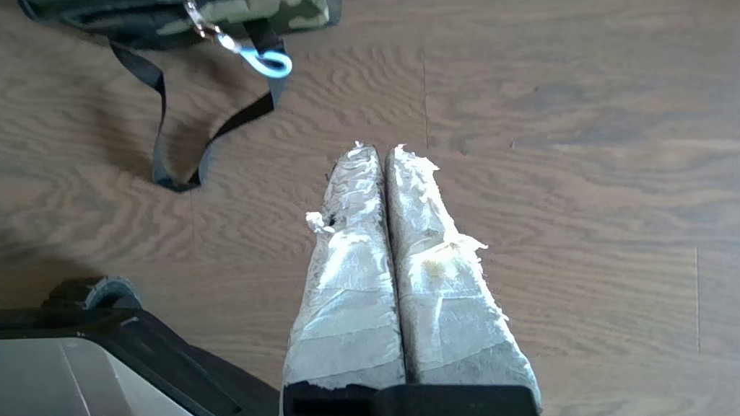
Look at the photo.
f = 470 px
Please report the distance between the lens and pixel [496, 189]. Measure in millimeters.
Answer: Somewhere near 580 millimeters.
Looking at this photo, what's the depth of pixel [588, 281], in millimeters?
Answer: Around 586 millimeters.
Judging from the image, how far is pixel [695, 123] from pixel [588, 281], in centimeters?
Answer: Best guess: 22.7 centimeters.
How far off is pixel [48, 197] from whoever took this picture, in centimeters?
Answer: Depth: 59.0 centimeters.
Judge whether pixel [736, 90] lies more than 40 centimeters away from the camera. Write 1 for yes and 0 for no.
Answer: 1
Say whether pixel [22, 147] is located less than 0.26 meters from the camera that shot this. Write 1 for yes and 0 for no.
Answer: 0
